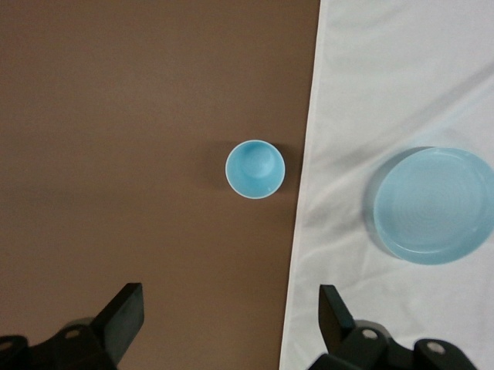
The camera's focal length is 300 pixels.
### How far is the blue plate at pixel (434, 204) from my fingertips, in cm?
42.1 centimeters away.

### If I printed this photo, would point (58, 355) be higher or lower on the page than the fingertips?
Point (58, 355) is lower in the photo.

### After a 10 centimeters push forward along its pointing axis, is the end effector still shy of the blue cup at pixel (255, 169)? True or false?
True.

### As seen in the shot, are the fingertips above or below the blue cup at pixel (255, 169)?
The fingertips appear below the blue cup at pixel (255, 169) in the shot.

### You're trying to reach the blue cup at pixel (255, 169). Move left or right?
Right, I think.

